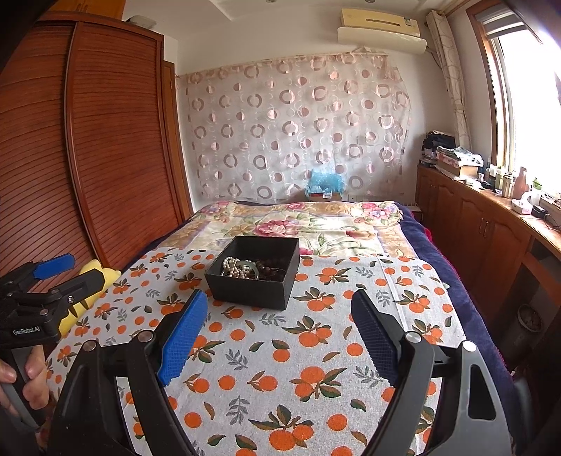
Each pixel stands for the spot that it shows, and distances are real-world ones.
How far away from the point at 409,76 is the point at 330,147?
1.17 meters

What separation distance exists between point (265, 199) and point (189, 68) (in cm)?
175.8

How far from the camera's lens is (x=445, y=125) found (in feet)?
4.89

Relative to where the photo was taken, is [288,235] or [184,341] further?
[288,235]

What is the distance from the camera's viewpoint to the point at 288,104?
5.801ft

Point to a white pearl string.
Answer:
(234, 267)

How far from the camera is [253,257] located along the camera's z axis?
0.42 metres

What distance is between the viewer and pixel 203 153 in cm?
210.6

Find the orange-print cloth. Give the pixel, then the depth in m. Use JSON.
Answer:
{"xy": [298, 350], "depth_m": 0.248}

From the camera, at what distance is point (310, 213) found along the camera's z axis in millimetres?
1366

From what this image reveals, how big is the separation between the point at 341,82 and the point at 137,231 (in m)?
2.02

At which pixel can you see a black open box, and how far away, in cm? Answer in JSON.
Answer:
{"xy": [254, 273], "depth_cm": 38.1}

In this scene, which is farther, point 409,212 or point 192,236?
point 409,212

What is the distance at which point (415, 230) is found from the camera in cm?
105.2

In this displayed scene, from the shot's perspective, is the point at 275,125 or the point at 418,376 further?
the point at 275,125

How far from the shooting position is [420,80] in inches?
53.43

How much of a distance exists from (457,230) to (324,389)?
1608 millimetres

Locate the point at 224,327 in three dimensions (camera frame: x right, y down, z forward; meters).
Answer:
(-0.080, 0.133, 0.290)

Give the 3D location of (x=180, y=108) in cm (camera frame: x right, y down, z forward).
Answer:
(-108.5, -139.7, 188.8)

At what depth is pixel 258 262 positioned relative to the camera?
412 millimetres
